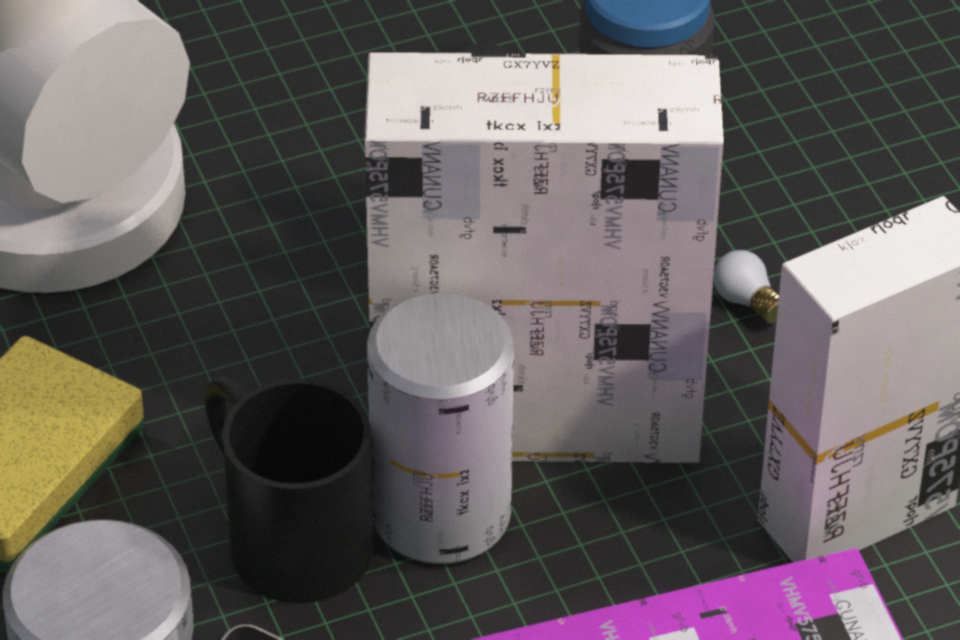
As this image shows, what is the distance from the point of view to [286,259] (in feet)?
5.89

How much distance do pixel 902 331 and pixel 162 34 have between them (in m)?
0.40

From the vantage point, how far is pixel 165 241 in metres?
1.80

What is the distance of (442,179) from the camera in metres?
1.56

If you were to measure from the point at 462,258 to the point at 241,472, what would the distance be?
0.14 m

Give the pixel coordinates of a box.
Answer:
(559, 230)

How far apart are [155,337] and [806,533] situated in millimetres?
348

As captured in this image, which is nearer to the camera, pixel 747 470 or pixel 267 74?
pixel 747 470

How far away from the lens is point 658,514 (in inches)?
66.03

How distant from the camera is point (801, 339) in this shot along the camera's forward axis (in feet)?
5.12

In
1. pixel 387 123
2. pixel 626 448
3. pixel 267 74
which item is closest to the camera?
pixel 387 123

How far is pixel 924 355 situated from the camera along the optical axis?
1581 mm

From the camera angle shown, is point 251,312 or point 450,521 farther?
point 251,312

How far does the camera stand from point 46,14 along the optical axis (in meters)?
1.68

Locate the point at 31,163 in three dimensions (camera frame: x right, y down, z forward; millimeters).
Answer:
(-216, -75, 1700)

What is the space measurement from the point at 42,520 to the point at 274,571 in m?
0.12

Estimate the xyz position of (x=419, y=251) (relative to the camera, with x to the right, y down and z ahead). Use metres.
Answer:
(-0.027, -0.031, 1.596)

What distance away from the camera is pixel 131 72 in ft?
5.63
